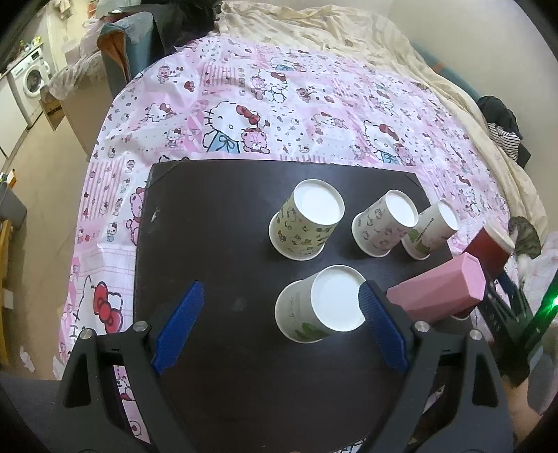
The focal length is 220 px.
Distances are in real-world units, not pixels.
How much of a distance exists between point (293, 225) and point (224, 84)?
1.258ft

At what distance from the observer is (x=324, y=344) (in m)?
0.20

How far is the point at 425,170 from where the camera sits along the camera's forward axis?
1.302 ft

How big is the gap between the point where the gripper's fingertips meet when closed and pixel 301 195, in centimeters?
9.5

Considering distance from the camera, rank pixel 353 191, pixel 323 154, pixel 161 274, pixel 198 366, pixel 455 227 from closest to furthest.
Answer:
pixel 198 366
pixel 161 274
pixel 455 227
pixel 353 191
pixel 323 154

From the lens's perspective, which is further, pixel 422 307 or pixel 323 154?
pixel 323 154

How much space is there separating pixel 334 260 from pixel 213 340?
16.7 cm

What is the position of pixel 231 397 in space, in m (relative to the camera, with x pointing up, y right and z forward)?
(-0.172, -0.048, 0.156)

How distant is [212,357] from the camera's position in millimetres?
174

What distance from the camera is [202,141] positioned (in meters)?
0.30

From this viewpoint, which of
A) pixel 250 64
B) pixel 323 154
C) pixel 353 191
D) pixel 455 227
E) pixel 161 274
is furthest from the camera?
pixel 250 64

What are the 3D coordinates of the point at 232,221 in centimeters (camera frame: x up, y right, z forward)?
(0.2, -5.7, 25.1)

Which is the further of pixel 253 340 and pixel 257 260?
pixel 257 260

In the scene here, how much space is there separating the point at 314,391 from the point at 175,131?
396mm

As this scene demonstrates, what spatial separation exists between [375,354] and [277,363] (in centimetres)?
12.0

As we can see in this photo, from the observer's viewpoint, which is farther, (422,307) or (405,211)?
(405,211)

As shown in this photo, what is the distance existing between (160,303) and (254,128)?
0.999 ft

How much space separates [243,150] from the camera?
316 mm

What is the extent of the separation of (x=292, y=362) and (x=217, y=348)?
3.06 inches

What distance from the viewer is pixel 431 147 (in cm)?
45.1

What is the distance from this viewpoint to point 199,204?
0.829ft

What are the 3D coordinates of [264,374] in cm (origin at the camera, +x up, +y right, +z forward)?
(-15.2, -1.6, 17.6)

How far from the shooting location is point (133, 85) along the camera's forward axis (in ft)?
0.92

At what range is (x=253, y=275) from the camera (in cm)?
22.6

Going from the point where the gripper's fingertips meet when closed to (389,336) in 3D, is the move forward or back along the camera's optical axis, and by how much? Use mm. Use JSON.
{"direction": "back", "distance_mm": 60}

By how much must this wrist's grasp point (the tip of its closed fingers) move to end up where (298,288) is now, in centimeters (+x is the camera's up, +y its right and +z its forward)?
(-2.1, 1.6, 4.7)

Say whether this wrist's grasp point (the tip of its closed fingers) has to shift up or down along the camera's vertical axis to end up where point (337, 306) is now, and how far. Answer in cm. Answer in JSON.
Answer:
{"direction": "down", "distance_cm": 2.6}
